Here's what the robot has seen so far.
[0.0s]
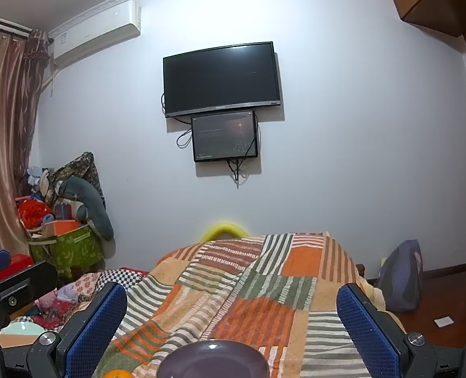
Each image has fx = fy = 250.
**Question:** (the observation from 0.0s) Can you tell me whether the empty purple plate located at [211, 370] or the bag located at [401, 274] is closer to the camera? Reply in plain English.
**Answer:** That would be the empty purple plate.

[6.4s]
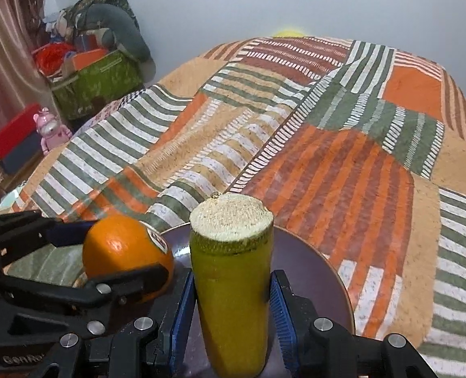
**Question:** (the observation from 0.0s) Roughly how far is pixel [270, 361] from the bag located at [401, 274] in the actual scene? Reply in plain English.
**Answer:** About 1.31 metres apart.

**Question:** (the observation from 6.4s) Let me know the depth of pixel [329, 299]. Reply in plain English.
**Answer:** Roughly 0.15 metres from the viewpoint.

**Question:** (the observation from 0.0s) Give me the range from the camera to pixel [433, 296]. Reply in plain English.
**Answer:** Approximately 1.23 metres.

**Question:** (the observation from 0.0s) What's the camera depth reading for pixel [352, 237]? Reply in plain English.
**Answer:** The depth is 1.52 metres.

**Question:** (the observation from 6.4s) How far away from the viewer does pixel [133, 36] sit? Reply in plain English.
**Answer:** It's 1.22 metres away.

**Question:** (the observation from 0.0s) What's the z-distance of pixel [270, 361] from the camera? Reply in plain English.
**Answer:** Depth: 0.37 metres.

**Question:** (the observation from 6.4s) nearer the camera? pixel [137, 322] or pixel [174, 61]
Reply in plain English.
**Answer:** Pixel [137, 322] is closer to the camera.

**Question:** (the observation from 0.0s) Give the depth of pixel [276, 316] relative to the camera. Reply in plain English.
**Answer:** Roughly 0.52 metres from the viewpoint.

